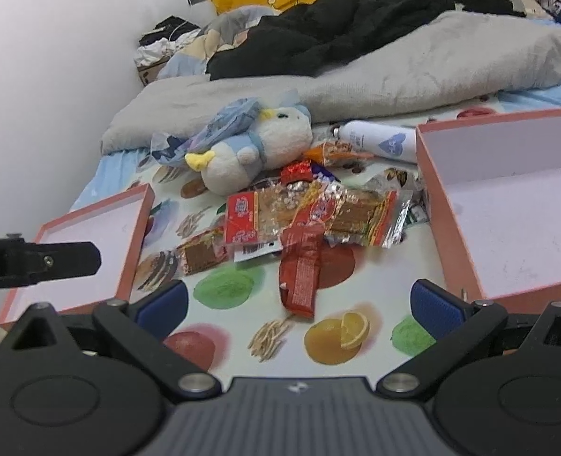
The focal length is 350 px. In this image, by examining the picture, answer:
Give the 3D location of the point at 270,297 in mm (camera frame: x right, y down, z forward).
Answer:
(-13, 91, 452)

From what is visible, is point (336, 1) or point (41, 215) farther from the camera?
point (41, 215)

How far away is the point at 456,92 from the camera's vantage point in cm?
61.7

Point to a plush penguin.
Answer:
[257, 149]

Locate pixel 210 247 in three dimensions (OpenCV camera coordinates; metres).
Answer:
(-0.109, 0.031, 0.537)

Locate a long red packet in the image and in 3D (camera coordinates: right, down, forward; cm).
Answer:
[300, 266], at (2.6, 5.1, 46.0)

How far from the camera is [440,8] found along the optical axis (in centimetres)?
78.5

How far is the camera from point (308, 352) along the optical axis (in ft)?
1.219

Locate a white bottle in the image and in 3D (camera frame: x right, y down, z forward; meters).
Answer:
(379, 139), at (0.171, -0.151, 0.570)

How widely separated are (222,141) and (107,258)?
31.1 centimetres

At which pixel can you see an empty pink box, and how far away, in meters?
(543, 205), 0.411 meters

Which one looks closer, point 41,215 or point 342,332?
point 342,332

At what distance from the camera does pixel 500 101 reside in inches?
24.33

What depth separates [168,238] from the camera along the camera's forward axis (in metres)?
0.602

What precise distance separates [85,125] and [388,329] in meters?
1.553

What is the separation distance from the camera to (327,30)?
83.3cm

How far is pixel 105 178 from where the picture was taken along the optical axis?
0.860 metres

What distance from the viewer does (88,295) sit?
53.9cm

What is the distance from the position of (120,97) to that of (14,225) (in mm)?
920

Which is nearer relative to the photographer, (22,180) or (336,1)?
(336,1)

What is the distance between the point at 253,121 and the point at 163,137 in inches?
7.86
